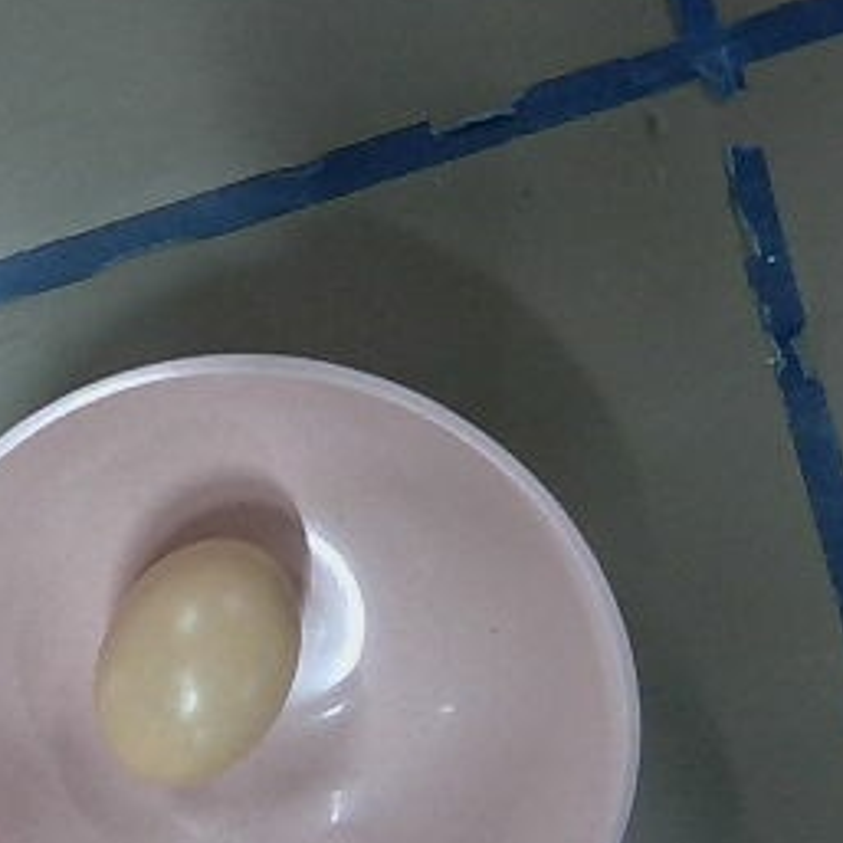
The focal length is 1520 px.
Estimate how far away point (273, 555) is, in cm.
34.8
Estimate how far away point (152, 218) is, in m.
0.34
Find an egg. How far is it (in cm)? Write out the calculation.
Position in the image: (205, 644)
Edges: (140, 776), (255, 547)
Size in the image = √((255 − 140)² + (776 − 547)²) = 256 px
Actual size ≈ 5.6 cm
Distance = focal length × actual size / size in the image = 1520 × 5.6 / 256 = 33.2 cm
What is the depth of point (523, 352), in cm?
34.8
